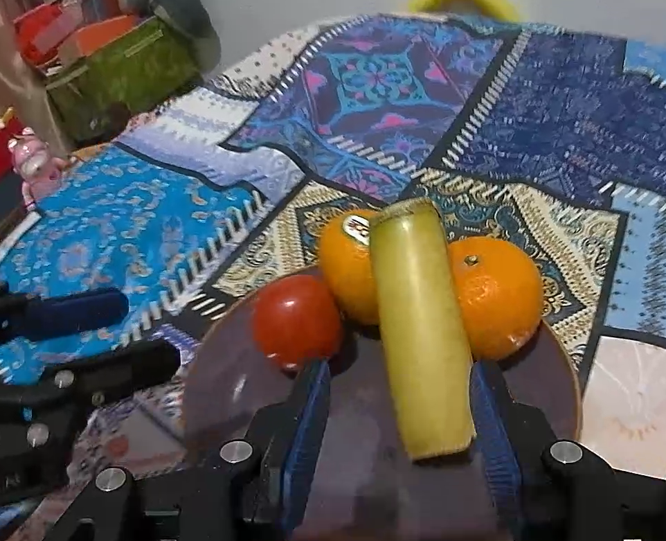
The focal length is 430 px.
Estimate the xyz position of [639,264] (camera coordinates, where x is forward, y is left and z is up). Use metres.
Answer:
(0.227, -0.198, 0.003)

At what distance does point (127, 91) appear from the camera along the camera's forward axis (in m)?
1.23

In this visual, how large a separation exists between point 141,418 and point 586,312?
0.27m

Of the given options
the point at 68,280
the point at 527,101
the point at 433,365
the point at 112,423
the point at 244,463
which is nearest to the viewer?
the point at 244,463

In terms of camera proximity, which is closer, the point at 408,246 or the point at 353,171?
the point at 408,246

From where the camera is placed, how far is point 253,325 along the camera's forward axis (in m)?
0.22

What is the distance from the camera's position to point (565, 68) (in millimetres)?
350

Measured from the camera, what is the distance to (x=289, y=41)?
0.46 m

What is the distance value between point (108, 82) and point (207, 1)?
0.46 metres

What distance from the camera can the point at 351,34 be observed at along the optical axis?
1.437 ft

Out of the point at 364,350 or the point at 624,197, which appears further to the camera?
the point at 624,197

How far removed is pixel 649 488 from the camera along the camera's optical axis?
0.06 m

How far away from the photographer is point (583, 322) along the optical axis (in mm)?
212

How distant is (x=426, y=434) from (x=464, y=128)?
0.28 m

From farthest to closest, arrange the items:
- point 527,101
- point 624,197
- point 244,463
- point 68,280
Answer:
point 527,101 > point 68,280 > point 624,197 > point 244,463

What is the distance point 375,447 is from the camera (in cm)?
18.8

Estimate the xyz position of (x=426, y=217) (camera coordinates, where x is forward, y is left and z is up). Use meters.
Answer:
(0.179, -0.040, 0.023)

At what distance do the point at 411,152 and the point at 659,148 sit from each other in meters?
0.21

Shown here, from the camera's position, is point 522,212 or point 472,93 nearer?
point 522,212

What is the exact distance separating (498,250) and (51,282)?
0.33 meters

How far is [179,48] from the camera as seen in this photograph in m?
1.36

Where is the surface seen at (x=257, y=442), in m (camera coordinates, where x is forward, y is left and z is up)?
(0.083, 0.017, -0.036)

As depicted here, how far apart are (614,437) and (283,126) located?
0.33m
